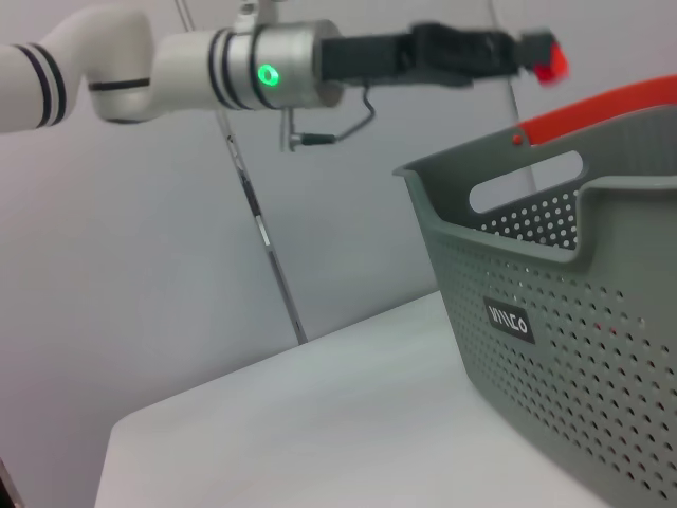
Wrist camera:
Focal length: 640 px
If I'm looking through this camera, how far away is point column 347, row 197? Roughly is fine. Somewhere near 792 millimetres.
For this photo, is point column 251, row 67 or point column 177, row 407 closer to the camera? Point column 251, row 67 is nearer the lens.
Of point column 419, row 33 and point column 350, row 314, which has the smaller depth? Point column 419, row 33.
